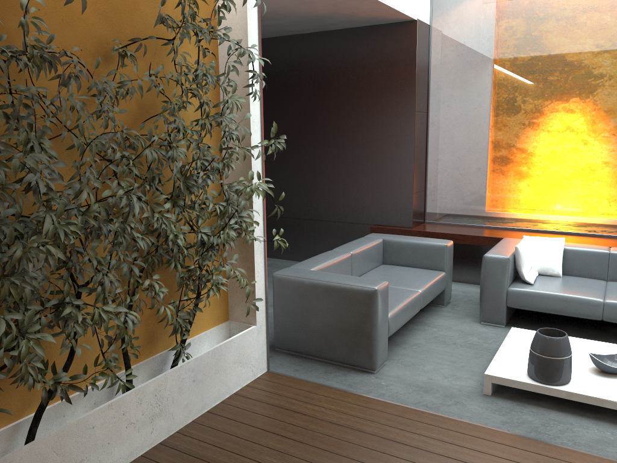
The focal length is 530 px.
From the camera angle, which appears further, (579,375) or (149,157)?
(579,375)

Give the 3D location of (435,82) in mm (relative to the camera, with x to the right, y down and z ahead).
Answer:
(1550, -1815, 6530)

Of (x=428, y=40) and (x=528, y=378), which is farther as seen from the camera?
(x=428, y=40)

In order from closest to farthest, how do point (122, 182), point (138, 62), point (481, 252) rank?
point (122, 182) → point (138, 62) → point (481, 252)

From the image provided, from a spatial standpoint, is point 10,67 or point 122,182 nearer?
point 10,67

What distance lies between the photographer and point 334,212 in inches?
275

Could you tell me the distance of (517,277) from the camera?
16.7ft

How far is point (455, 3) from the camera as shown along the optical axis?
627 centimetres

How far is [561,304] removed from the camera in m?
4.54

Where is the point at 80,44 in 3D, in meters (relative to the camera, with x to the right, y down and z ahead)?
(-1.15, -0.94, 2.71)

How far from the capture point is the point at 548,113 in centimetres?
595

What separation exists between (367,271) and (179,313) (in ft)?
8.53

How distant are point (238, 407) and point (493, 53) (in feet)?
16.1

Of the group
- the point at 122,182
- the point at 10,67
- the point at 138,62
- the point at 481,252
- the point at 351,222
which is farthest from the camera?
the point at 351,222

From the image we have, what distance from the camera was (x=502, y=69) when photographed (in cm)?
612

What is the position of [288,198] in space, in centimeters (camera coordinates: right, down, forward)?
(-28, -46, 732)

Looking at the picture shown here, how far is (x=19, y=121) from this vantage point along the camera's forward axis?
2.20 meters

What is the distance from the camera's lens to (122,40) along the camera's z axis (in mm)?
2926

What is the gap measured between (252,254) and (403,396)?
1410 mm

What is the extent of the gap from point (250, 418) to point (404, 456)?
3.20 ft

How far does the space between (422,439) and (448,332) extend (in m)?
1.80

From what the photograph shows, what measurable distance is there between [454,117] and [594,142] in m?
1.56

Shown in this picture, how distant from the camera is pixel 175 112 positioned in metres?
2.97
